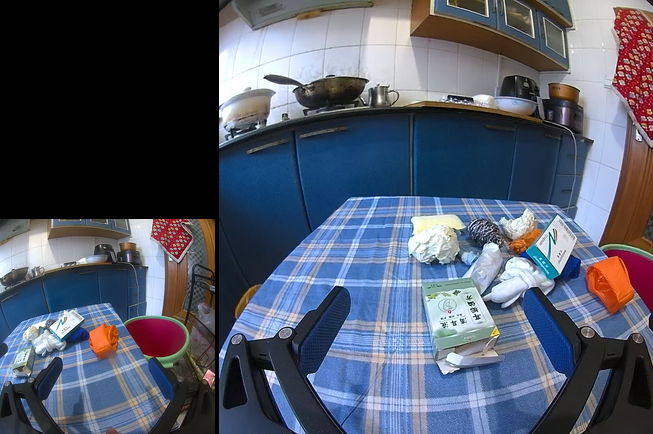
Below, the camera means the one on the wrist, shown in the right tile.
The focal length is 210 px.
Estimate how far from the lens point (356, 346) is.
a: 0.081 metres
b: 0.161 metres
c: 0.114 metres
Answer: b: 0.161 metres
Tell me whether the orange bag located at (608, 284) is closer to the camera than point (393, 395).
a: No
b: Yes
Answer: a: No
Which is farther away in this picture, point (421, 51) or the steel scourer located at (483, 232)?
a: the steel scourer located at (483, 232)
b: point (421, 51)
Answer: b: point (421, 51)
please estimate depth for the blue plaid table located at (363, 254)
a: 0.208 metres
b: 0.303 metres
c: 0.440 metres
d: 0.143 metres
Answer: b: 0.303 metres
